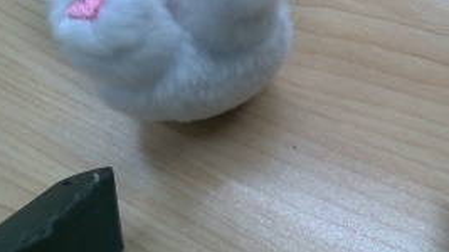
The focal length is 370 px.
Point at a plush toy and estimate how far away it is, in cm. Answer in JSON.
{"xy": [172, 26], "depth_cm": 7.6}
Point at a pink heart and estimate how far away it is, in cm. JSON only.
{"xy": [83, 10], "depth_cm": 6.9}
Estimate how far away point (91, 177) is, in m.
0.078
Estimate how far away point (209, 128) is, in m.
0.115
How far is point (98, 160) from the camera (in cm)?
11.1
